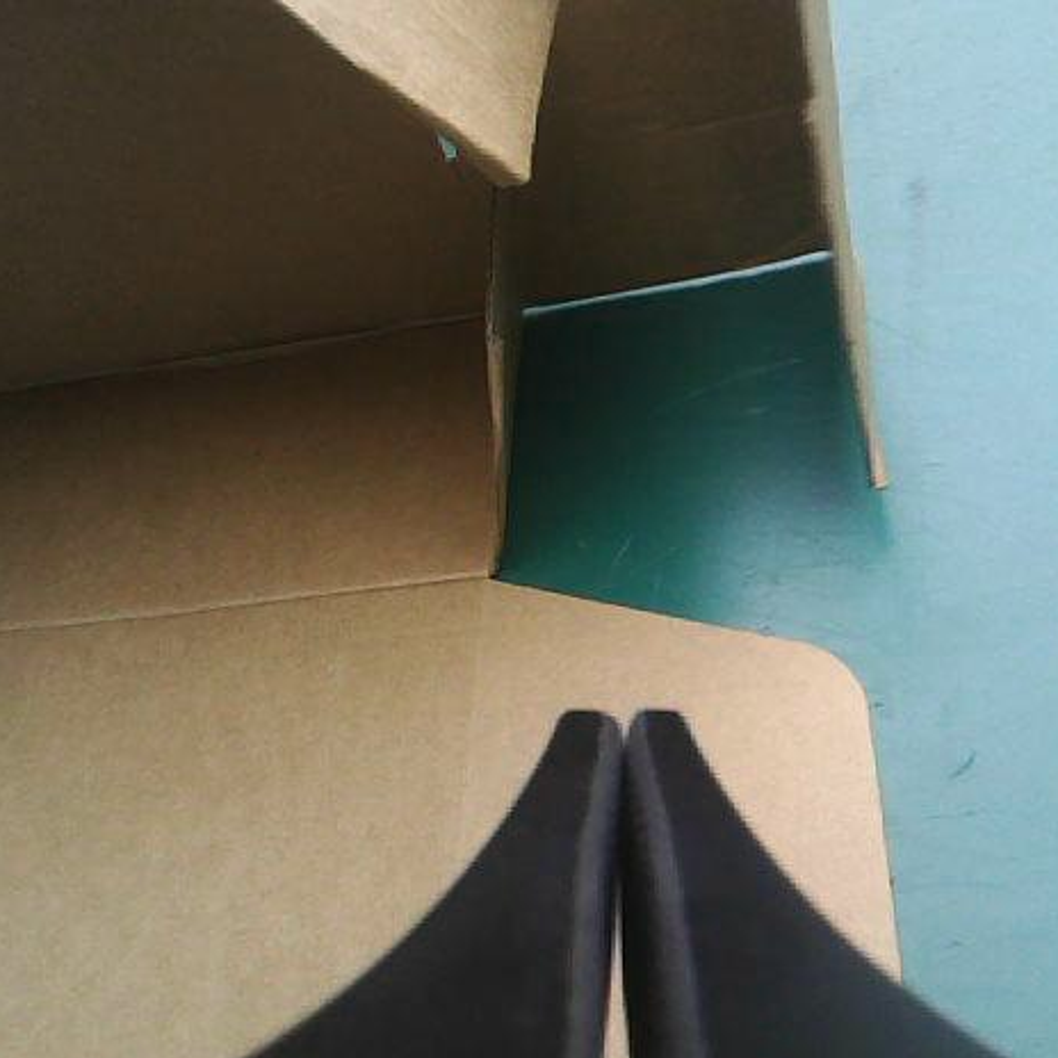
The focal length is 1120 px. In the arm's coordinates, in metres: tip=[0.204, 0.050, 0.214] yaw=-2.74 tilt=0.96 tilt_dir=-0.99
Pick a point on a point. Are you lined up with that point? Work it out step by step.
Point: pixel (625, 744)
Where the gripper would land if lowered vertically: (770, 1010)
Offset right in the image ≈ 0.004 m
Offset up in the image ≈ -0.001 m
Image right, in the arm's axes = (cos(yaw), sin(yaw)) = (cos(-2.74), sin(-2.74)) = (-0.920, -0.391)
Image up, in the arm's axes = (-sin(yaw), cos(yaw)) = (0.391, -0.920)
Move = offset right × image right + offset up × image up = 0.004 × (-0.920, -0.391) + (-0.001) × (0.391, -0.920) = (-0.004, -0.001) m
New position = tip + move = (0.204, 0.050) + (-0.004, -0.001) = (0.200, 0.049) m
Length of the move = √((-0.004)² + (-0.001)²) = 0.004 m
Lined up (within 0.02 m)? 0.004 < 0.02, so yes
